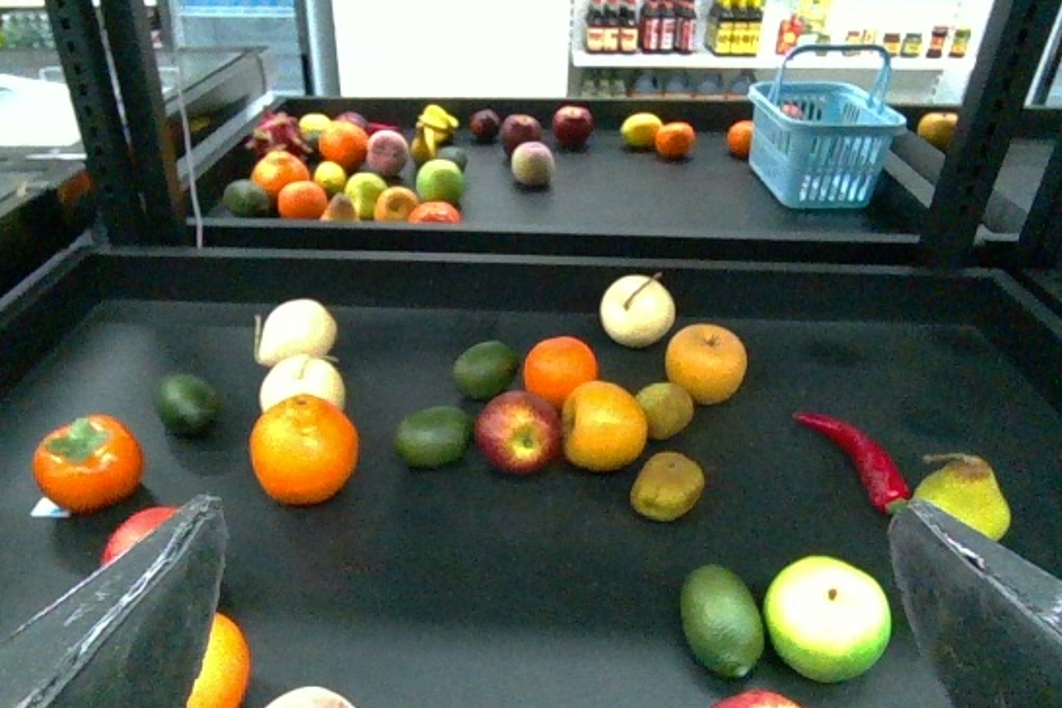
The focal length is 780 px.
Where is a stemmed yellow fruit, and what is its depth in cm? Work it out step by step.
Location: (707, 362)
Edge pixels: (707, 323), (707, 405)
Span in the image = 405 - 323 = 82 px
True span ≈ 8.9 cm
Depth = focal length * true span / span in the image = 780 * 8.9 / 82 = 84.7 cm
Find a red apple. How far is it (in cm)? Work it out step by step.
Location: (518, 432)
Edge pixels: (475, 432), (561, 432)
Span in the image = 561 - 475 = 86 px
True span ≈ 8.2 cm
Depth = focal length * true span / span in the image = 780 * 8.2 / 86 = 74.4 cm
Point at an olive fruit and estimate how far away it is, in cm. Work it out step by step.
Location: (664, 409)
Edge pixels: (659, 383), (676, 435)
Span in the image = sqrt((676 - 659)^2 + (435 - 383)^2) = 55 px
True span ≈ 5.4 cm
Depth = focal length * true span / span in the image = 780 * 5.4 / 55 = 76.6 cm
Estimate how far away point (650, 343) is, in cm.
93.9
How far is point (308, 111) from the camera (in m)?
1.70
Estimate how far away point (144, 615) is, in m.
0.08
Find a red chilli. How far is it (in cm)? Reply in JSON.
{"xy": [856, 454], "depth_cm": 74.7}
